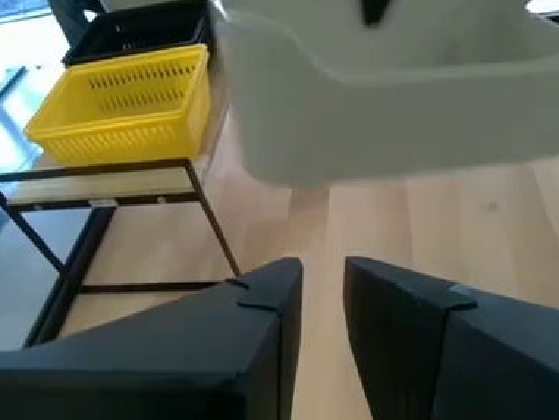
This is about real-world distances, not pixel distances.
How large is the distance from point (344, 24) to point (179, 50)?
0.673 feet

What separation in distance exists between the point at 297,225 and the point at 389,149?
35.9 centimetres

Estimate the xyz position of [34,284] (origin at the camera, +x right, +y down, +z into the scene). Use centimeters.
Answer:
(-92.8, 28.0, 180.0)

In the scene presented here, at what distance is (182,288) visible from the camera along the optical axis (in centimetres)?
53.8

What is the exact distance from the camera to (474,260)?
1.601 ft

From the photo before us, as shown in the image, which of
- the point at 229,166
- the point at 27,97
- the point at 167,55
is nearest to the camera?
the point at 167,55

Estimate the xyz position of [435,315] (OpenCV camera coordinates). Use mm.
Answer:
(22, 15, 67)

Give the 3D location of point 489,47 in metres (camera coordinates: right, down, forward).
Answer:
(0.135, -0.104, 0.301)

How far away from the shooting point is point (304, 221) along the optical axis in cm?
57.3

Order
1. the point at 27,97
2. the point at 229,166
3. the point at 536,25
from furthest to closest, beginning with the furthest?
the point at 27,97 > the point at 229,166 > the point at 536,25

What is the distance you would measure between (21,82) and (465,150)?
11.641 feet

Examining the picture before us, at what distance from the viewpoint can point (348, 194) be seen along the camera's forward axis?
0.59 metres

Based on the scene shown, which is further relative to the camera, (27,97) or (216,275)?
(27,97)

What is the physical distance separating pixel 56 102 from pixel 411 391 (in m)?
0.47

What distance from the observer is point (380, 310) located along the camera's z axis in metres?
0.08

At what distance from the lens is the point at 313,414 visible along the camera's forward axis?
41.7 centimetres

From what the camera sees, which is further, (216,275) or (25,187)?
(216,275)

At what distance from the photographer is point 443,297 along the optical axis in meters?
0.07

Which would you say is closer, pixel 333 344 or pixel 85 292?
pixel 333 344

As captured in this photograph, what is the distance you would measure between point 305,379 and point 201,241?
0.725 ft

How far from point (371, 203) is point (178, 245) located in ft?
0.79

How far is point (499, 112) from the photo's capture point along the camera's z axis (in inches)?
8.36

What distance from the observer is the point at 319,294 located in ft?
1.64
